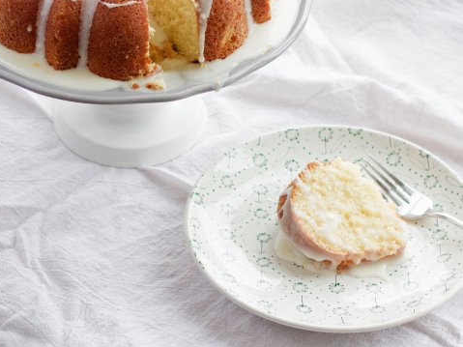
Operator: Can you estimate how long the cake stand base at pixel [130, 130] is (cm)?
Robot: around 11.2 cm
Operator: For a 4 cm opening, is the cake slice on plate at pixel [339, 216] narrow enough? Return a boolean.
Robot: false
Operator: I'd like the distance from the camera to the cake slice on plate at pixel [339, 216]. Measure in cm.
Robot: around 95.4 cm
